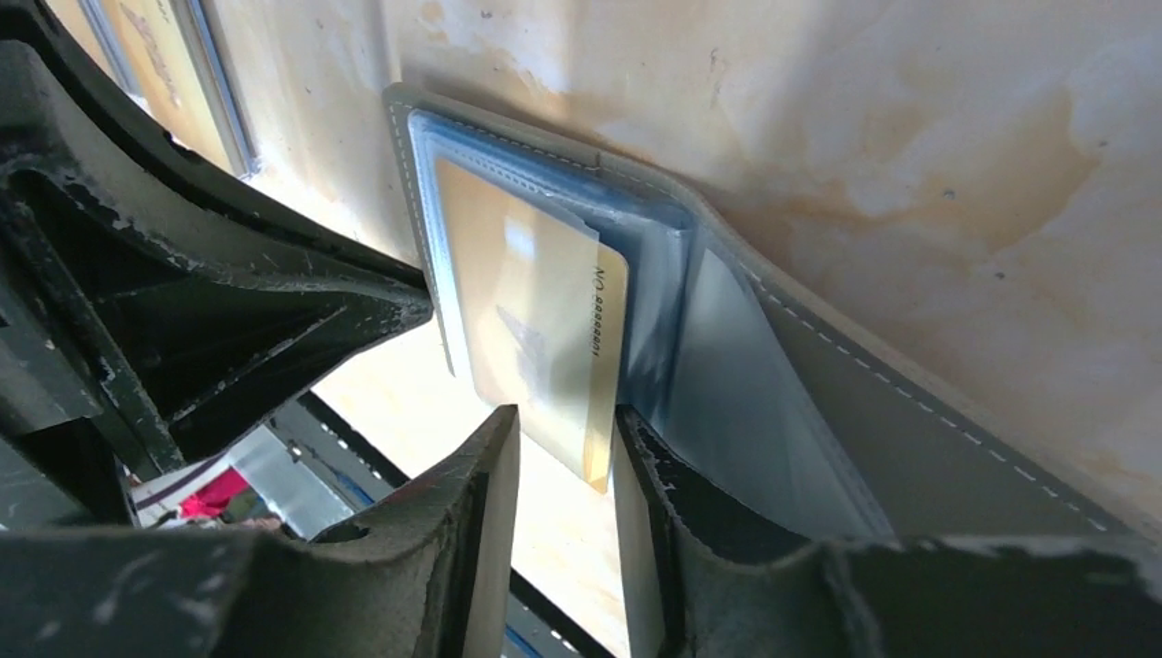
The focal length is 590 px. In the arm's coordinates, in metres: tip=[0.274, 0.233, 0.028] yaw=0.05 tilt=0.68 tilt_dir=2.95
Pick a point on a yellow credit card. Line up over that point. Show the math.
Yellow credit card: pixel (535, 322)
Where the gripper would land: (567, 413)
Offset right in the picture ≈ -0.010 m
Offset up in the picture ≈ 0.025 m
Picture right, in the arm's axes = (cos(yaw), sin(yaw)) = (cos(0.05), sin(0.05)) = (0.999, 0.050)
Picture up, in the arm's axes = (-sin(yaw), cos(yaw)) = (-0.050, 0.999)
Move = offset right × picture right + offset up × picture up = -0.010 × (0.999, 0.050) + 0.025 × (-0.050, 0.999) = (-0.011, 0.024) m
Target = tip + move = (0.274, 0.233) + (-0.011, 0.024) = (0.263, 0.257) m
Distance to move = √((-0.011)² + 0.024²) = 0.026 m
Lined up before moving (within 0.02 m)? 0.026 ≥ 0.02, so no
